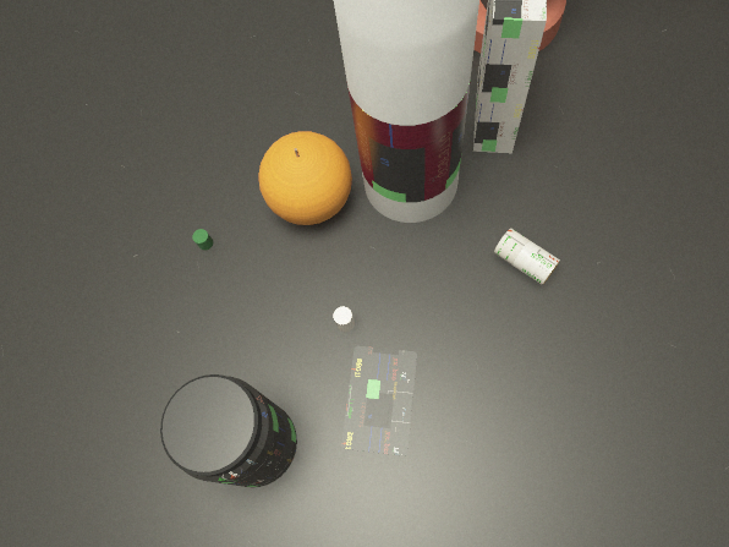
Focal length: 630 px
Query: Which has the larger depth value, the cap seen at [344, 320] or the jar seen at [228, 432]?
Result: cap
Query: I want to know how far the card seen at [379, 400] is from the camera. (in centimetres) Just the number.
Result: 52.0
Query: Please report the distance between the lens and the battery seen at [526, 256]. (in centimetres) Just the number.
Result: 52.9
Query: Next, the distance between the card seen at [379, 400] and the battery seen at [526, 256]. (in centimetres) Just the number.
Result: 17.2
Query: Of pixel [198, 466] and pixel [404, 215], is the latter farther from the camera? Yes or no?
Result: Yes
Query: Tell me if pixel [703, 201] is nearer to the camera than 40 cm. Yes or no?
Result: No
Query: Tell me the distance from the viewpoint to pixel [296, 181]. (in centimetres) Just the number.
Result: 51.9
